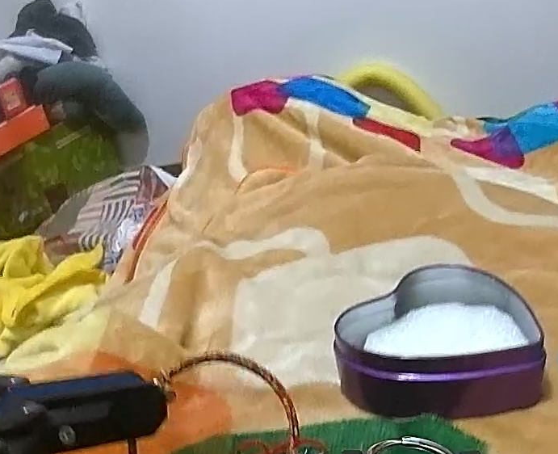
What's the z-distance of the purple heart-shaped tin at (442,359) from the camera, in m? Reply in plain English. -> Looks like 0.193 meters.
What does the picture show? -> An open tin with something white inside sits on a patterned blanket, with a pile of assorted items to the left and a plain wall behind.
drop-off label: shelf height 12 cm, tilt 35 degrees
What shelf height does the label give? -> 12 cm
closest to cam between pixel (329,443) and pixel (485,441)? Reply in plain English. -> pixel (485,441)
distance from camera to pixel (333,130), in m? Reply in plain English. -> It's about 0.684 meters away.
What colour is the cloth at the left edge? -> Yellow
